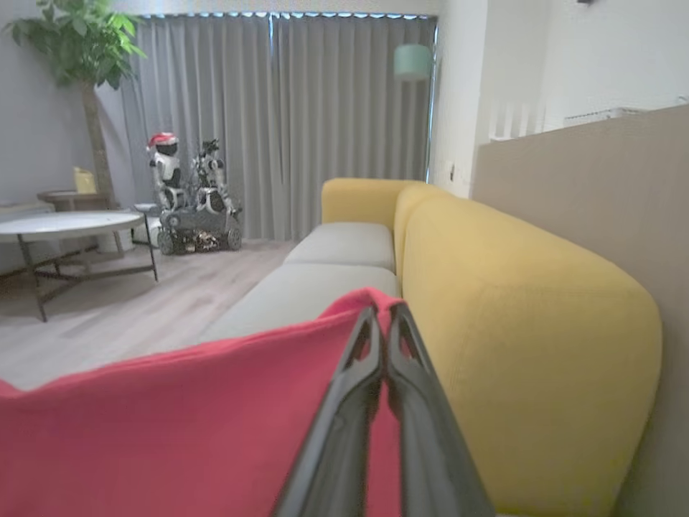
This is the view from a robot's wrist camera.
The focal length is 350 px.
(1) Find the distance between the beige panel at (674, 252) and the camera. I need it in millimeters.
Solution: 444 mm.
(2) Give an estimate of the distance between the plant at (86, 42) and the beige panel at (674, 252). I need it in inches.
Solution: 144.4 in.
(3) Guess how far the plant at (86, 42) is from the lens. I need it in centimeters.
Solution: 280.2 cm.
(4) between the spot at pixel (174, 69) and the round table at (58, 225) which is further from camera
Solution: The spot at pixel (174, 69).
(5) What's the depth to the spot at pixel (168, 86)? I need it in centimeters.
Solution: 361.2 cm.
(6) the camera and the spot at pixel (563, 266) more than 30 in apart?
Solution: Nope.
